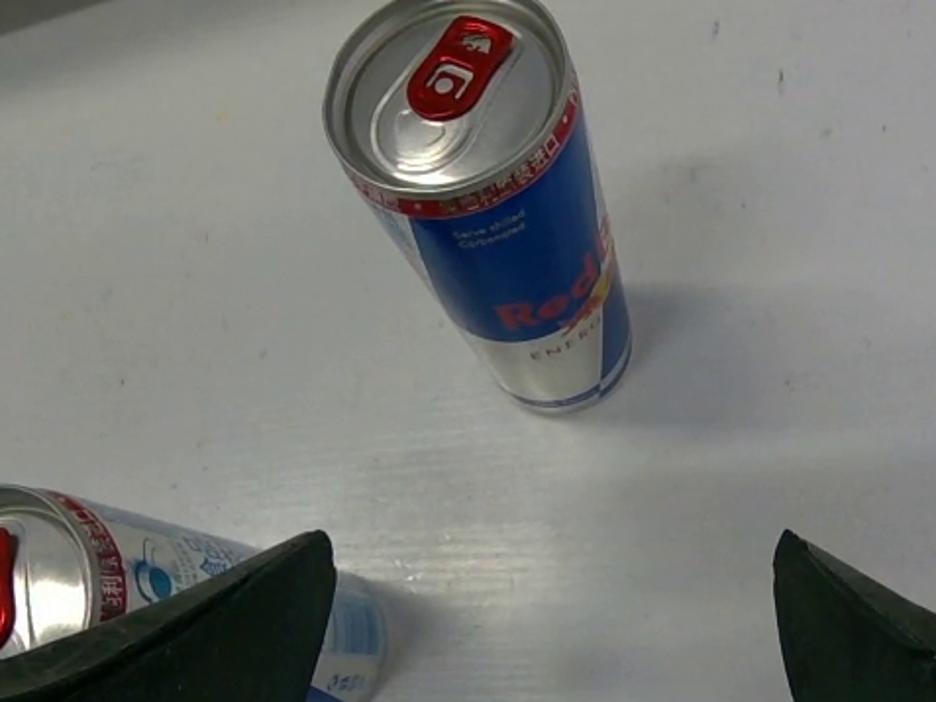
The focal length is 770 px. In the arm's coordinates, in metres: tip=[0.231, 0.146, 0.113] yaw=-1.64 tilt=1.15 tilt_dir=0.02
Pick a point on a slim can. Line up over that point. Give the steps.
Slim can: pixel (454, 102)
Going straight down, the gripper lands at: (628, 604)
Error right in the image ≈ -0.015 m
Error up in the image ≈ 0.087 m
Image right, in the arm's axes = (cos(yaw), sin(yaw)) = (cos(-1.64), sin(-1.64)) = (-0.069, -0.998)
Image up, in the arm's axes = (-sin(yaw), cos(yaw)) = (0.998, -0.069)
Move = error right × image right + error up × image up = -0.015 × (-0.069, -0.998) + 0.087 × (0.998, -0.069) = (0.088, 0.009) m
Target = tip + move = (0.231, 0.146) + (0.088, 0.009) = (0.319, 0.155) m
Distance to move = √(0.088² + 0.009²) = 0.088 m
Lined up before moving (within 0.02 m)? 0.088 ≥ 0.02, so no
